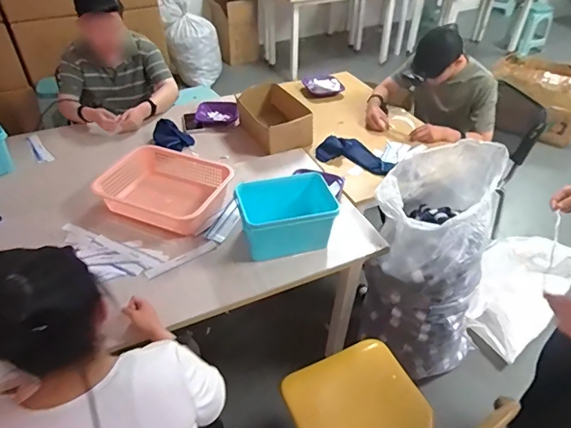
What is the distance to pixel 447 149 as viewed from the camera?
4.841ft

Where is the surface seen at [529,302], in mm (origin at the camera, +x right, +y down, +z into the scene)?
(1194, 433, 2071)

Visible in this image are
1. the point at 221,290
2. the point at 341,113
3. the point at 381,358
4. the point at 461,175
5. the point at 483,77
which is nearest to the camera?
the point at 221,290

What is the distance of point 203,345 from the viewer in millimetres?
1864

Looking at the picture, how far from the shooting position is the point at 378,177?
159.4 centimetres

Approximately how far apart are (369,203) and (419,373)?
2.502ft

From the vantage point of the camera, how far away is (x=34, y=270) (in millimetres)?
629

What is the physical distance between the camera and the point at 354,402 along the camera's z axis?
1.251m

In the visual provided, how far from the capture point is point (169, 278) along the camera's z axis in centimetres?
119.9

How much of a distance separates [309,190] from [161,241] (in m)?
0.479

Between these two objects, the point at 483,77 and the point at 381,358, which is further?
the point at 483,77

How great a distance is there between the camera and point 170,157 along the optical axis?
1575mm

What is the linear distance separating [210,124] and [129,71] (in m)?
0.476

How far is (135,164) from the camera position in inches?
59.01

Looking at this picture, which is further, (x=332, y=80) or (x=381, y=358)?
(x=332, y=80)

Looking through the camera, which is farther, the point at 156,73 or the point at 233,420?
the point at 156,73

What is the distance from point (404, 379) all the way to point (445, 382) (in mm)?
959

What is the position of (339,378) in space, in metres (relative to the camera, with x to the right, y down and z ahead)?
(0.168, 0.515, 1.321)

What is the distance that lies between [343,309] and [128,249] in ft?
2.811

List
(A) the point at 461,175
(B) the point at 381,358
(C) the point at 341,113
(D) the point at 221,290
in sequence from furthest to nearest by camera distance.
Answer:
(C) the point at 341,113 > (A) the point at 461,175 > (B) the point at 381,358 > (D) the point at 221,290

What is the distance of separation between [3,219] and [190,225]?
661 millimetres

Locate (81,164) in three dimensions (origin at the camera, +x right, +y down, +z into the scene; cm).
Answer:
(-80.6, -19.7, 167.4)

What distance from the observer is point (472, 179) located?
1.539 meters
